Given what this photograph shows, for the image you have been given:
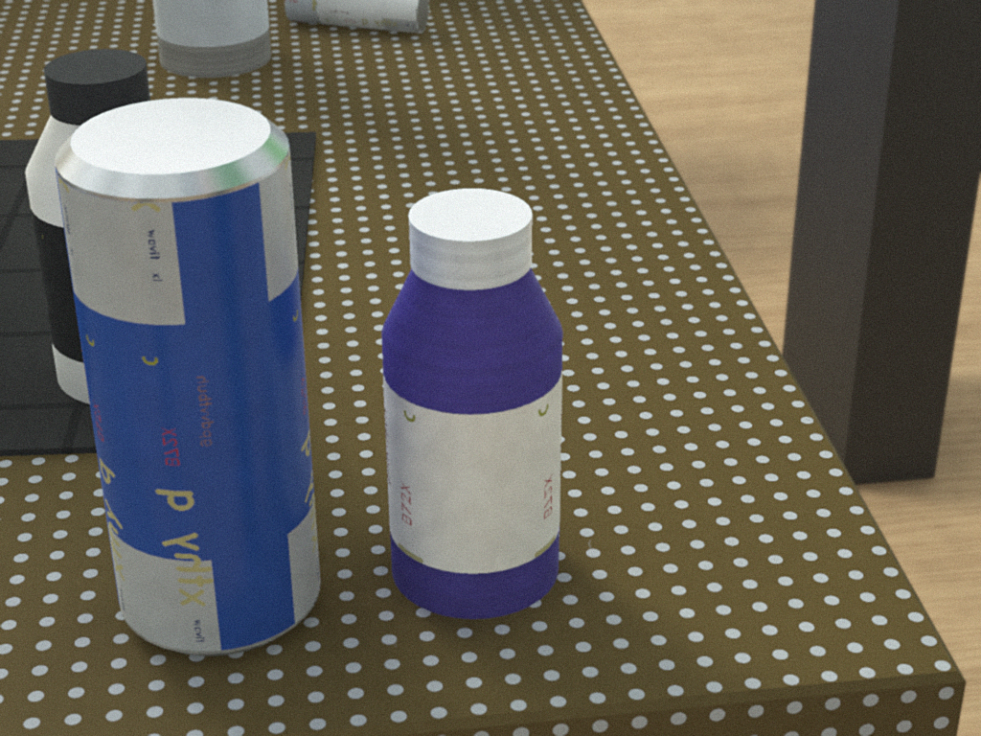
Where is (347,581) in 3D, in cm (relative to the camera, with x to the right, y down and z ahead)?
(-3.9, 5.8, 46.1)

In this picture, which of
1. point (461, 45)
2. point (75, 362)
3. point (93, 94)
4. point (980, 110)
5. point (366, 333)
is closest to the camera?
point (93, 94)

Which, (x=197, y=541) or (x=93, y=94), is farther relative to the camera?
(x=93, y=94)

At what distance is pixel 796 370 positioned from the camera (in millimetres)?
2019

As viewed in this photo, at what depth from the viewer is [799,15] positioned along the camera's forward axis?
3.28m

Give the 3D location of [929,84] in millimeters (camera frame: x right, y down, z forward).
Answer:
(428, -276, 1649)

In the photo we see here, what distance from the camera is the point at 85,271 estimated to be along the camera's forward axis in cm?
38.3

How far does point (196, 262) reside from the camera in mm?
374

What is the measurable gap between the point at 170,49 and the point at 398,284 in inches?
9.78

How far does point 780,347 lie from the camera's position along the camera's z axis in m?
2.16

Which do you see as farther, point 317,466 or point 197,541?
point 317,466

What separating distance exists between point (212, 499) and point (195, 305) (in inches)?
2.07

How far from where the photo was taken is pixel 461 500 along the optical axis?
16.84 inches

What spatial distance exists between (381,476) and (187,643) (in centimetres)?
9.7

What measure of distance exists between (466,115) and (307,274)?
0.16m

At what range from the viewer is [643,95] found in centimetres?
291.8

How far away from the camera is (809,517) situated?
0.49 meters
